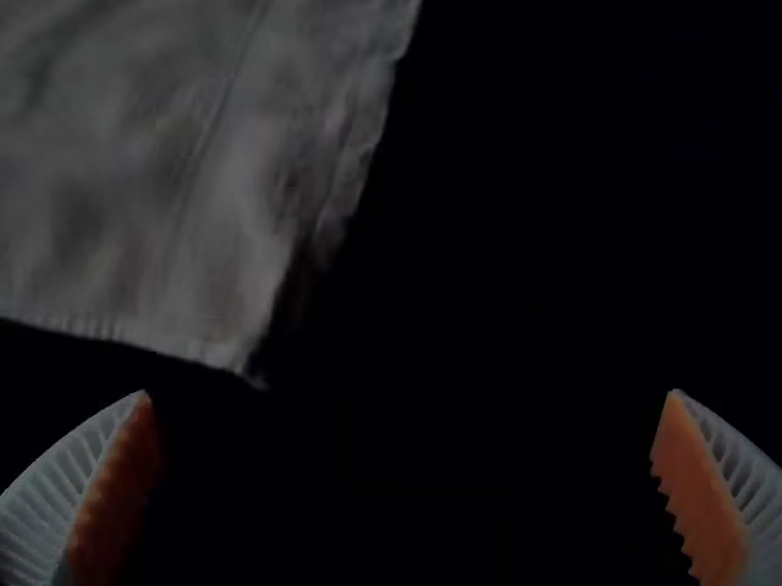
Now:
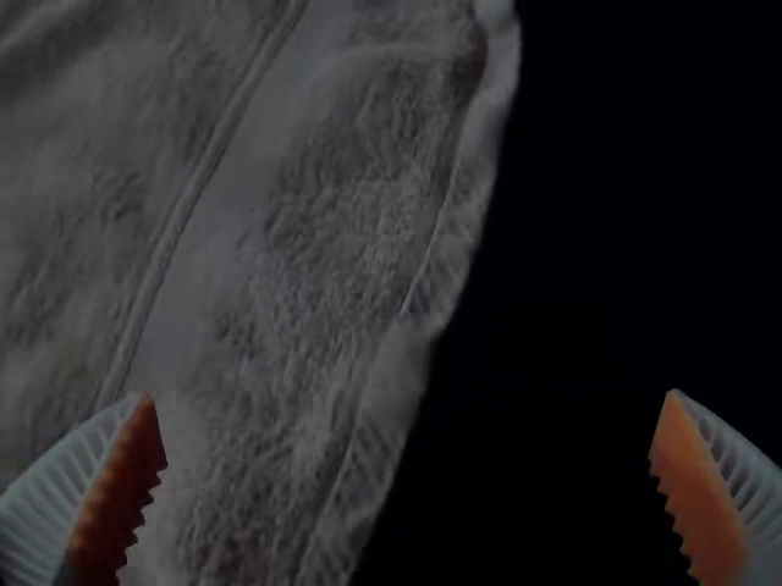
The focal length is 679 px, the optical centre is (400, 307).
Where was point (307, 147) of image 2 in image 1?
[316, 0]
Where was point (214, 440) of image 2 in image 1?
[277, 134]
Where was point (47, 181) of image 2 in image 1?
[150, 46]
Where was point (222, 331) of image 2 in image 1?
[278, 86]
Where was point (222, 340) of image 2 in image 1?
[278, 89]
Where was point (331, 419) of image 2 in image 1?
[344, 110]
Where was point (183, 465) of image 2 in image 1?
[259, 152]
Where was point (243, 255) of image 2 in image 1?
[286, 51]
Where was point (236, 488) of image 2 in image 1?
[292, 154]
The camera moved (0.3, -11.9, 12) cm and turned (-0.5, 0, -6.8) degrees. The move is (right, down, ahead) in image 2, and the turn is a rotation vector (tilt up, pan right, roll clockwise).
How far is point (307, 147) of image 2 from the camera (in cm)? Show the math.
In image 1: (316, 0)
Lens distortion: too large to triangulate
Depth by eye ~ 19.0 cm
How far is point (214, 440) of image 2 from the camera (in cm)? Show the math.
In image 1: (277, 134)
Lens distortion: too large to triangulate
Depth by eye ~ 16.4 cm
